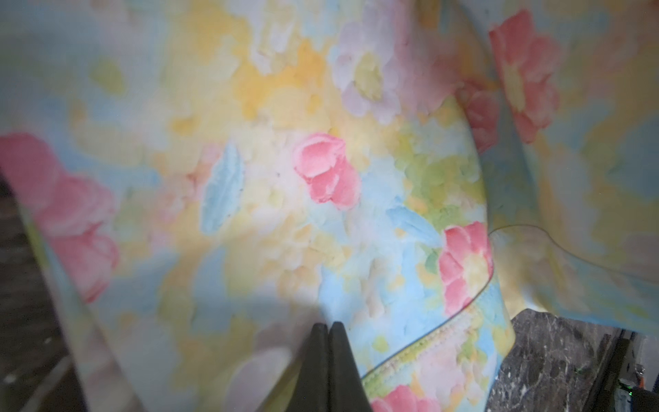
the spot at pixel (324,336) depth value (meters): 0.08
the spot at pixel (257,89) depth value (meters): 0.08
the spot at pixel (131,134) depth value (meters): 0.07
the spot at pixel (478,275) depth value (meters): 0.13
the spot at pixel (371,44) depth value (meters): 0.10
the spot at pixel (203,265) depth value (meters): 0.07
